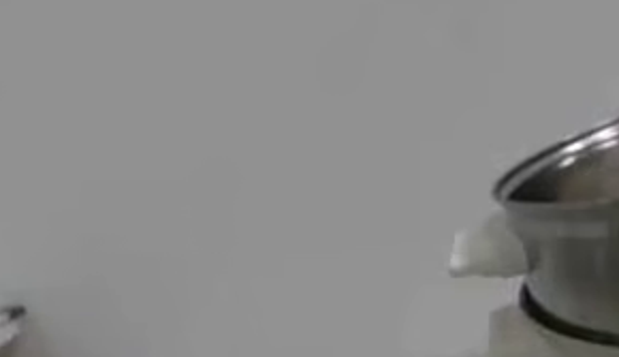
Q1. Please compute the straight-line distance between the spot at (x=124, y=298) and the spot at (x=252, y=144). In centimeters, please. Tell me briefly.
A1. 22.0 cm

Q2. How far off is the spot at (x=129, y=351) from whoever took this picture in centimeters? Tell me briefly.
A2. Roughly 76.1 cm.

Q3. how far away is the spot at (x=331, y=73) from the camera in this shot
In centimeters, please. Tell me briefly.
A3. Depth: 72.2 cm.

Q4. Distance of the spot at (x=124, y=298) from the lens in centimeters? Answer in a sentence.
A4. That's 75.5 cm.

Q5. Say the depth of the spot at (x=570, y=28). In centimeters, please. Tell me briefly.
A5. Maybe 70.6 cm.

